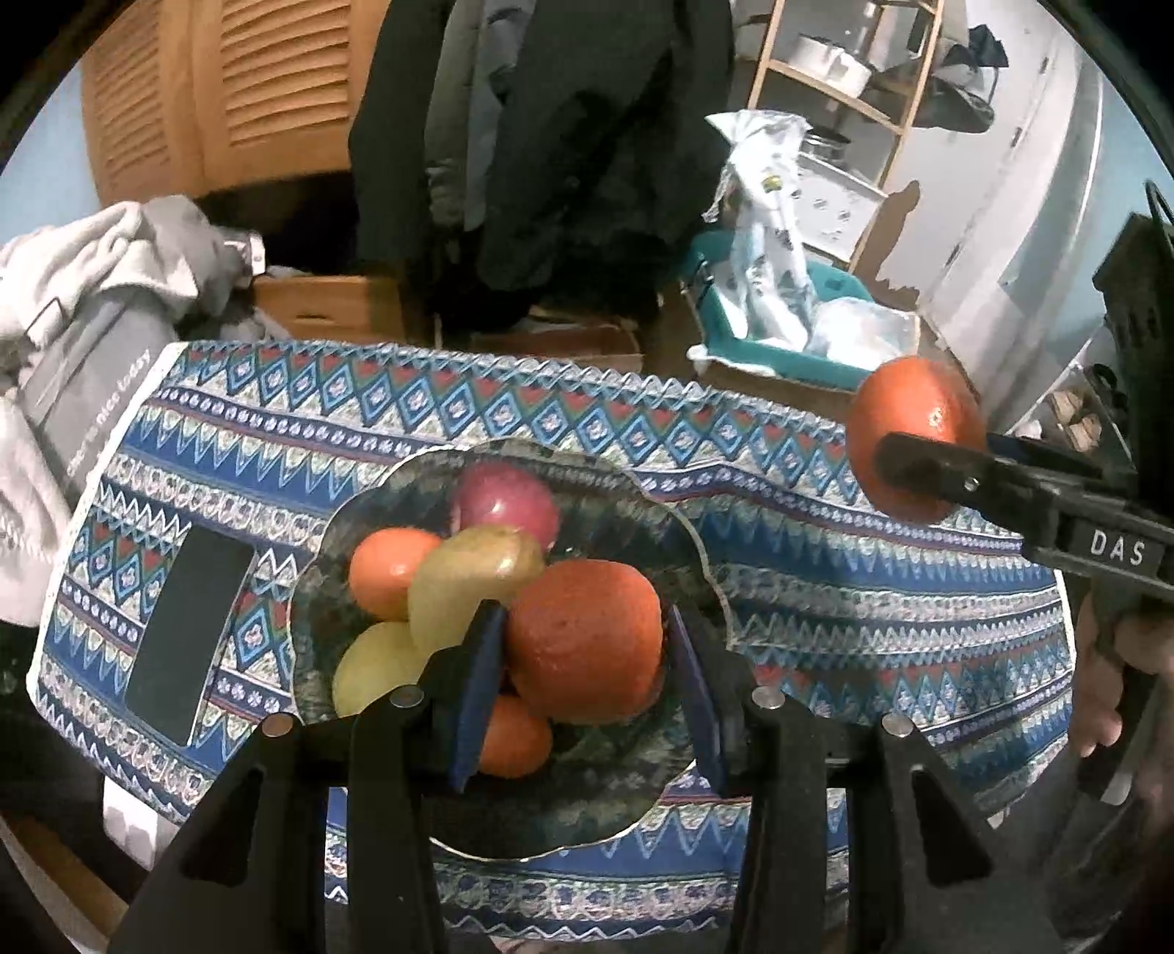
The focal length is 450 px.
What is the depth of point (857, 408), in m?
0.144
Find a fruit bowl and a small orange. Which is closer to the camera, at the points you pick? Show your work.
Fruit bowl: pixel (690, 536), depth ~ 25.8 cm
Small orange: pixel (583, 643), depth ~ 10.1 cm
Comparison: 10.1 < 25.8
Closer to the camera: small orange
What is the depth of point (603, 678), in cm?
10.0
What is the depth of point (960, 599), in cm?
33.7
